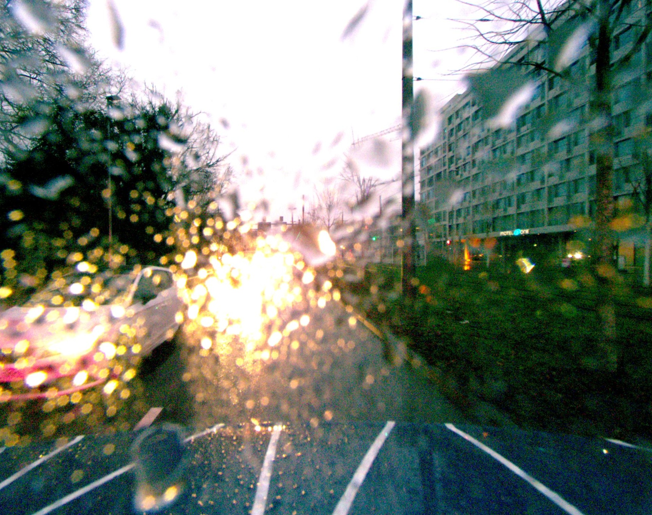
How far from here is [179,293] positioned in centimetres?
631

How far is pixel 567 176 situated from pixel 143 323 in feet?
174

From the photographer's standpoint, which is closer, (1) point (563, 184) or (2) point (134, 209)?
(2) point (134, 209)

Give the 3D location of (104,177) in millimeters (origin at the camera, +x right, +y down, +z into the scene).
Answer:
(-11845, -4208, 16033)

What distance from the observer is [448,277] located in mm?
20190

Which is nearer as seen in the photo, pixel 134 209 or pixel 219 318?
pixel 219 318

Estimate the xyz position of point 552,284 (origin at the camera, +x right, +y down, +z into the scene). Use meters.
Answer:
(9.96, 1.23, 16.64)

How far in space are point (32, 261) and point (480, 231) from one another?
6481 centimetres

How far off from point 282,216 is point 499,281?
44229 mm

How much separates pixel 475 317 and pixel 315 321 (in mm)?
3811

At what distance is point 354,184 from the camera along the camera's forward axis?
44.4ft

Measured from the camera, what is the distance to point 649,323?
791cm

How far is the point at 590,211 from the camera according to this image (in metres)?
42.5

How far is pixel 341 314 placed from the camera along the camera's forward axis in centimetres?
899

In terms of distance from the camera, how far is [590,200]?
139 feet

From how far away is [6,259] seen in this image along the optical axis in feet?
30.5

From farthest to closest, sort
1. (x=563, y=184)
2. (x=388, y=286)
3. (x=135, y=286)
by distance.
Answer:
(x=563, y=184) > (x=388, y=286) > (x=135, y=286)

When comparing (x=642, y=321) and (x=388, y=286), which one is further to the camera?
(x=388, y=286)

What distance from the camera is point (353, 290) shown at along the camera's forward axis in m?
13.7

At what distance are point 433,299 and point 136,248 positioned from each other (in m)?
15.6

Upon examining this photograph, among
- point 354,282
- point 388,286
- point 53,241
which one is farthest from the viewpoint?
point 354,282

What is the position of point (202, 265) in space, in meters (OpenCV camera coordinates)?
(-11.43, 0.73, 28.86)

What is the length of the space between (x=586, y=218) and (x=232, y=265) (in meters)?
41.9
